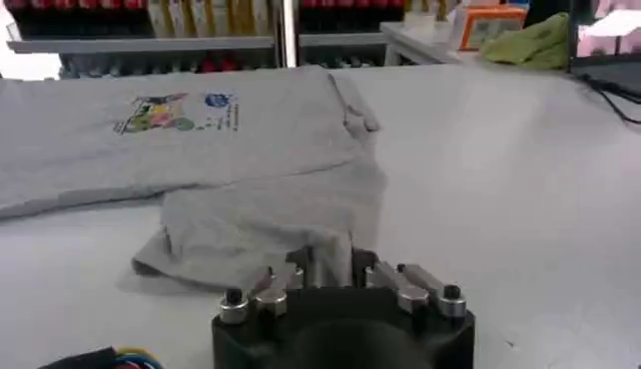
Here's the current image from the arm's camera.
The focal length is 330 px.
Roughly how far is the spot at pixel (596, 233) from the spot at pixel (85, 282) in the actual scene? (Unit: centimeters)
32.8 cm

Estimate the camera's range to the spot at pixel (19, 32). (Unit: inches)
46.0 in

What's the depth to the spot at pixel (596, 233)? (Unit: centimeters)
22.9 cm

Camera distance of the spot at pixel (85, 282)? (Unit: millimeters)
183 mm

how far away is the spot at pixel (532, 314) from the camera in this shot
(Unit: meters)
0.178 m

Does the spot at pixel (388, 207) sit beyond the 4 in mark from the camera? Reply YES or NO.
YES

